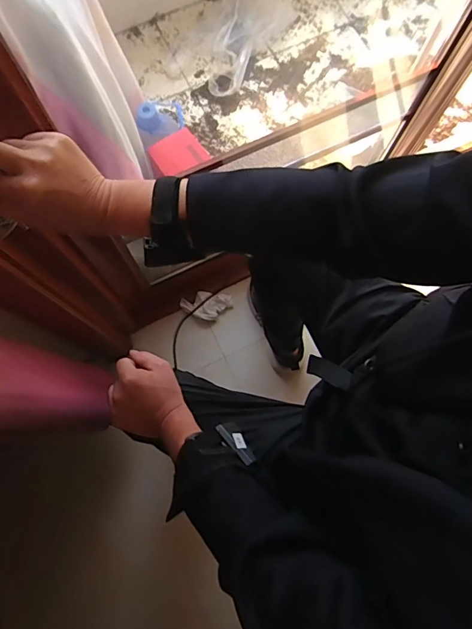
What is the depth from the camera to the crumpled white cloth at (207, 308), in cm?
116.7
